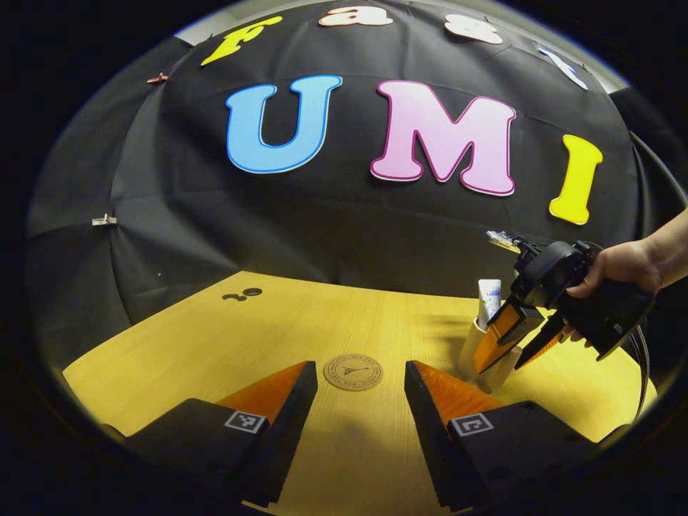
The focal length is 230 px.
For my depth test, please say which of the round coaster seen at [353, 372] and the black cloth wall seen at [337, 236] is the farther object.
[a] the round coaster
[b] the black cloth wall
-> b
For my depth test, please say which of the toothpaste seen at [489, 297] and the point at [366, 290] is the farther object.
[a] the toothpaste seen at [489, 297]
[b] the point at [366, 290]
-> b
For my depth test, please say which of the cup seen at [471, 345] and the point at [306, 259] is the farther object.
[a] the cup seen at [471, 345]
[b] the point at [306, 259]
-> b
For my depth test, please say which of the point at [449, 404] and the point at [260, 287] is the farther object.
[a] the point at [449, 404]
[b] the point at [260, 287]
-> b
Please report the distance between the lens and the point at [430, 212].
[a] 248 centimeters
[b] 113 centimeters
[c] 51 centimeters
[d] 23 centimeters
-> c
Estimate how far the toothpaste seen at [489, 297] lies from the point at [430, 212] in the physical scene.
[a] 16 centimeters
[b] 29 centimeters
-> b
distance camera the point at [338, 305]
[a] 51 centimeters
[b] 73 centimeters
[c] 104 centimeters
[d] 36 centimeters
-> a
